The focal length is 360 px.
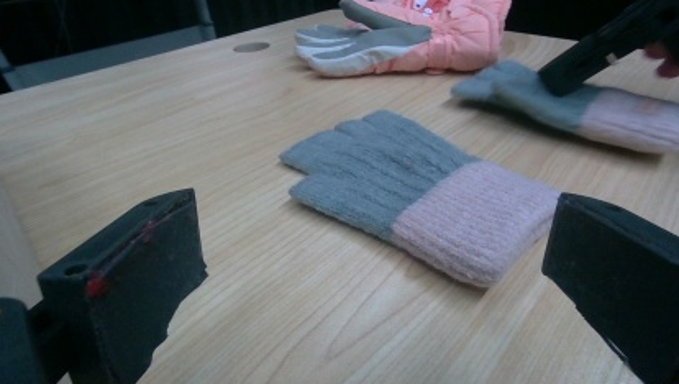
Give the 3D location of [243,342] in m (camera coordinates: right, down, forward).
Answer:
(-0.037, 0.059, 0.138)

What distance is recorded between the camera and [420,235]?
0.534ft

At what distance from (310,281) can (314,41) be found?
0.298m

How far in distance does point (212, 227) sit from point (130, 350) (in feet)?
0.424

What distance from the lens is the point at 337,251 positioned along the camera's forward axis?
17.4cm

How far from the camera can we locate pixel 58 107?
1.134 ft

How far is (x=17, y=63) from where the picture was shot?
4.177 ft

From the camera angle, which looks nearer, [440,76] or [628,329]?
[628,329]

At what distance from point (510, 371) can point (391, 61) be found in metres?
0.295

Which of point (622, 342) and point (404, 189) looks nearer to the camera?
point (622, 342)

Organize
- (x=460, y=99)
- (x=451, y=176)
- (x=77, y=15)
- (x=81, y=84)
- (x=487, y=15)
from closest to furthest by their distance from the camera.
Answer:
(x=451, y=176)
(x=460, y=99)
(x=487, y=15)
(x=81, y=84)
(x=77, y=15)

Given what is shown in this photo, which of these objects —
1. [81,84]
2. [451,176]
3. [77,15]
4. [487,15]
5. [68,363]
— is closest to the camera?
[68,363]

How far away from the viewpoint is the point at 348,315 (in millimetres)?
146

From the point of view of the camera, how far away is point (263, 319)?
14.6 cm

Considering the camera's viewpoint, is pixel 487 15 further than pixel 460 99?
Yes

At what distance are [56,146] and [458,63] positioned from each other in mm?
361

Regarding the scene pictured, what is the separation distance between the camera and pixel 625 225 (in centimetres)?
7.0

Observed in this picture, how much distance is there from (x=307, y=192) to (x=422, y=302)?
0.278 feet

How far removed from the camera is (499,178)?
185mm

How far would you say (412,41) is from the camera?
0.345 metres

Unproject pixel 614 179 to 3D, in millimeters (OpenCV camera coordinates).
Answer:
(163, -7, 210)

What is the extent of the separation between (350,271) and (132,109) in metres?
0.287

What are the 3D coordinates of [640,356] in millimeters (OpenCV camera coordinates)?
(56, 31, 67)
